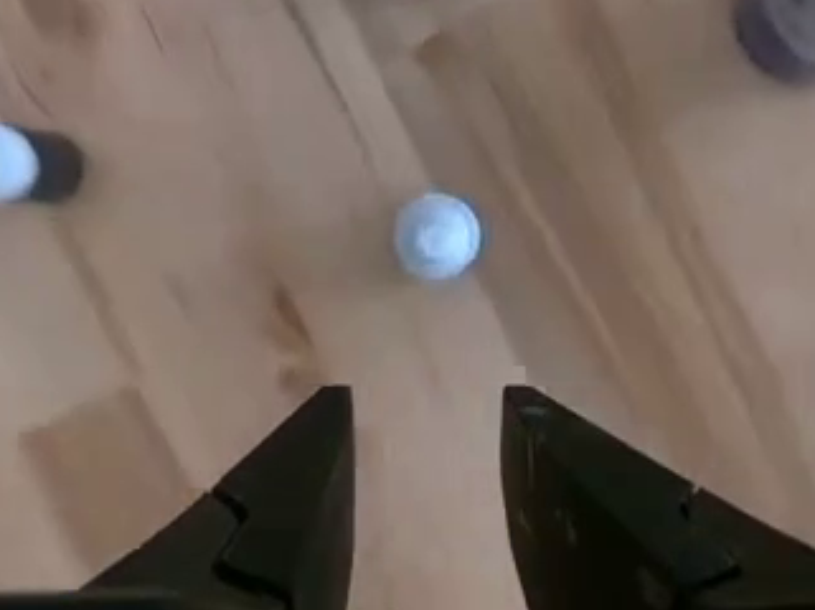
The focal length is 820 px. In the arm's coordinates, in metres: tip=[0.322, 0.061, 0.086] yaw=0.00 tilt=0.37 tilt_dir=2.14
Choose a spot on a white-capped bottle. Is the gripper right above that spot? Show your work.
White-capped bottle: at (435, 235)
Spot straight below the gripper: (470, 334)
Gap right in the image ≈ -0.005 m
Gap up in the image ≈ 0.025 m
Image right, in the arm's axes = (cos(yaw), sin(yaw)) = (cos(0.00), sin(0.00)) = (1.000, 0.000)
Image up, in the arm's axes = (-sin(yaw), cos(yaw)) = (0.000, 1.000)
Move = gap right × image right + gap up × image up = -0.005 × (1.000, 0.000) + 0.025 × (0.000, 1.000) = (-0.005, 0.025) m
Goal = tip + move = (0.322, 0.061) + (-0.005, 0.025) = (0.317, 0.086) m
Length of the move = √((-0.005)² + 0.025²) = 0.025 m
Lined up (within 0.02 m)? 0.025 ≥ 0.02, so no
